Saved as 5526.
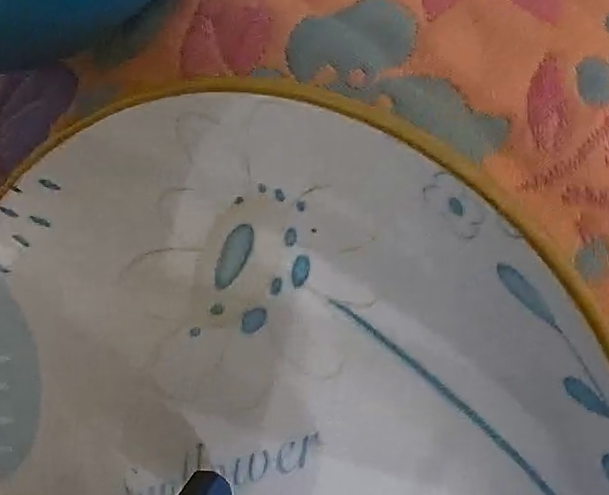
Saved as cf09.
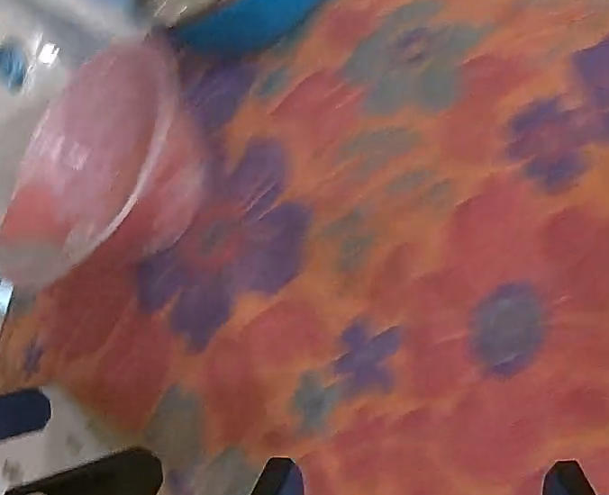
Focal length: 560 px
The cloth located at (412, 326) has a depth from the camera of 219 mm.
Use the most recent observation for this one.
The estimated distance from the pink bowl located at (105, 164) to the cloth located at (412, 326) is 225 mm.
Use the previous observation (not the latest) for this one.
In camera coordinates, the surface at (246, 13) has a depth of 155 mm.
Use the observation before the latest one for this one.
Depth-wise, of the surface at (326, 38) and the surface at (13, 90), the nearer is the surface at (326, 38).
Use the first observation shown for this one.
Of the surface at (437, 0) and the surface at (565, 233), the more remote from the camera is the surface at (437, 0).
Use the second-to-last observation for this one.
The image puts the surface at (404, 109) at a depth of 133 mm.
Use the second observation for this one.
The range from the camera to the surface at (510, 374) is 193 mm.
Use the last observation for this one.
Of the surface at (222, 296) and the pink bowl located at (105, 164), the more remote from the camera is the pink bowl located at (105, 164).
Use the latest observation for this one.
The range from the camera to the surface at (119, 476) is 144 mm.
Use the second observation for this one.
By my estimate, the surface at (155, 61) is 260 mm from the camera.
